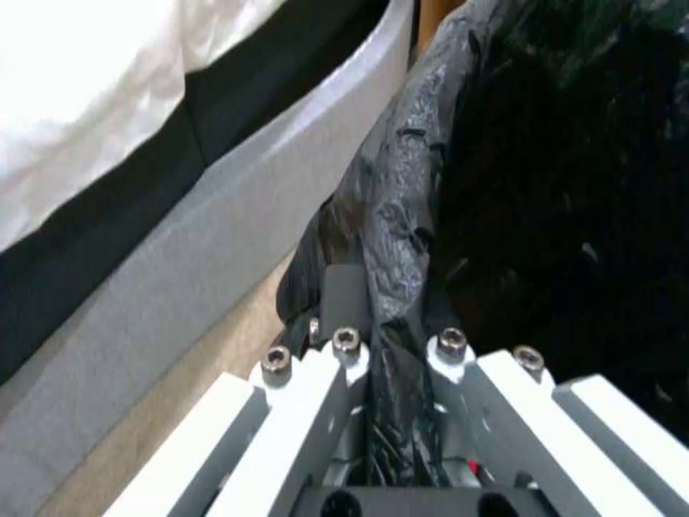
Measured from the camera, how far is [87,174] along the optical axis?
1.034ft

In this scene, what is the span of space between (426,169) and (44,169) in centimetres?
31.6

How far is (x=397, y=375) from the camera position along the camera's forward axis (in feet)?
0.308

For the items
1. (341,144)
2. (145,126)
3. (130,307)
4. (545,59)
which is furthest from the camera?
(341,144)

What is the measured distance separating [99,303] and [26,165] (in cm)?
17.6

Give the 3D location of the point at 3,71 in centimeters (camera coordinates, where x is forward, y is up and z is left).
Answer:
(23.3, 9.3, 23.0)

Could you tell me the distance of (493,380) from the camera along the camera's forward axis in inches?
3.11

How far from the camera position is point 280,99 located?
0.568m

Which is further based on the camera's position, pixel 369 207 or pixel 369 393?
pixel 369 207

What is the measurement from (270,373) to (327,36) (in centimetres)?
61.9

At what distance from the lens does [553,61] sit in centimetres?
17.1

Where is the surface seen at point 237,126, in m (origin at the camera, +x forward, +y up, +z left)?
(0.518, 0.144, 0.159)

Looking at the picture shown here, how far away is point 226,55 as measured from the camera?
46.5cm

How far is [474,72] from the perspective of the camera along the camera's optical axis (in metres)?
0.155

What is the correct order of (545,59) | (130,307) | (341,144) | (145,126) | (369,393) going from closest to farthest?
1. (369,393)
2. (545,59)
3. (145,126)
4. (130,307)
5. (341,144)

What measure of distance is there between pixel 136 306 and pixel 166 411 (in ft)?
0.438

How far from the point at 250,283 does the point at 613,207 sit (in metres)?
0.524

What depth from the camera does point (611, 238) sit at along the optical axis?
197 millimetres

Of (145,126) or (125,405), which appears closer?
(145,126)

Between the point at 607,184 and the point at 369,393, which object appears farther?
the point at 607,184

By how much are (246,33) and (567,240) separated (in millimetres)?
420

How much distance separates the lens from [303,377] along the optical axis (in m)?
0.083

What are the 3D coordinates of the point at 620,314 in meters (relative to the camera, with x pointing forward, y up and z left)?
(0.203, -0.026, -0.162)
